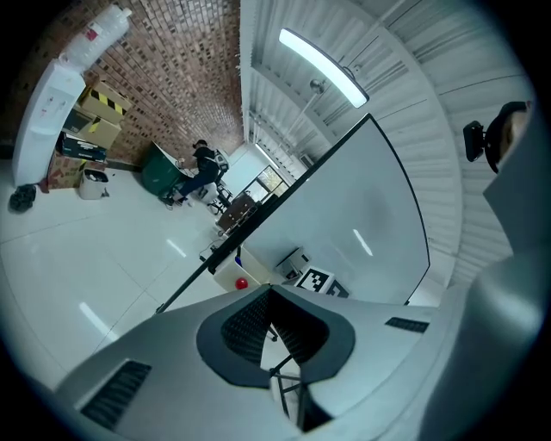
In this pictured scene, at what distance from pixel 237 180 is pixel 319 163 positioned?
468.5cm

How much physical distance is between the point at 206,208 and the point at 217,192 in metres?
0.616

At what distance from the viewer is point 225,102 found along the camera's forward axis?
2109 mm

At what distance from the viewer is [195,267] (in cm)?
145.5

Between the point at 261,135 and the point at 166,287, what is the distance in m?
4.723

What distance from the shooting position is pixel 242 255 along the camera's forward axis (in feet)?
1.120

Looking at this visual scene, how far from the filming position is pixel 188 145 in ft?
7.779

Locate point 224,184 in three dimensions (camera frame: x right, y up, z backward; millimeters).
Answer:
(-1707, 1101, -4380)

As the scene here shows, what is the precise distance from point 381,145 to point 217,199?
409.6 cm

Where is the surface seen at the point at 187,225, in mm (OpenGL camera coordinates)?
(-1471, -159, -2016)

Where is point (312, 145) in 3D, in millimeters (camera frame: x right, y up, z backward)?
(931, 1629, -2758)

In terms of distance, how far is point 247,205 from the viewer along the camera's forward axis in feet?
8.602

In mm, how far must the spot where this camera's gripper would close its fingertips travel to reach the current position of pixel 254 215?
296

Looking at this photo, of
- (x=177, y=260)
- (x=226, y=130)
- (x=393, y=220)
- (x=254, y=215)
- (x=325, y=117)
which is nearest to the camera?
(x=254, y=215)

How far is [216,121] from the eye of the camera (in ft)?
8.083

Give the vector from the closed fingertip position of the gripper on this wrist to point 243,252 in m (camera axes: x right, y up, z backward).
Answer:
(-0.088, -0.047, -0.233)

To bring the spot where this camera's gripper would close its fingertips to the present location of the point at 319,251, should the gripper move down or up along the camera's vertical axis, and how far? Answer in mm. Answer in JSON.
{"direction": "down", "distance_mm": 72}

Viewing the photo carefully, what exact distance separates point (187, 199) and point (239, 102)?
8.457ft

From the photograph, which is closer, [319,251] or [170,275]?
[319,251]

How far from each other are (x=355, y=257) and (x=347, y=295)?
32.5 cm

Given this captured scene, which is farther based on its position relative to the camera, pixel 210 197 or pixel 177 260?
pixel 210 197

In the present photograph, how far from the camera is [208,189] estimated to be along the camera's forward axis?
3.421 metres

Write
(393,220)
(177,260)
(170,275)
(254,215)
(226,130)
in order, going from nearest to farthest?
(254,215) → (393,220) → (170,275) → (177,260) → (226,130)

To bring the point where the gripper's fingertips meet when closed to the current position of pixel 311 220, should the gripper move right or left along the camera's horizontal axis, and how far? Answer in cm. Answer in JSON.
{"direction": "right", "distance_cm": 12.0}

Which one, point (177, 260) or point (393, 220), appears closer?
point (393, 220)

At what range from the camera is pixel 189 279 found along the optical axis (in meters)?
0.386

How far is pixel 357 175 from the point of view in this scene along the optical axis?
43.5 cm
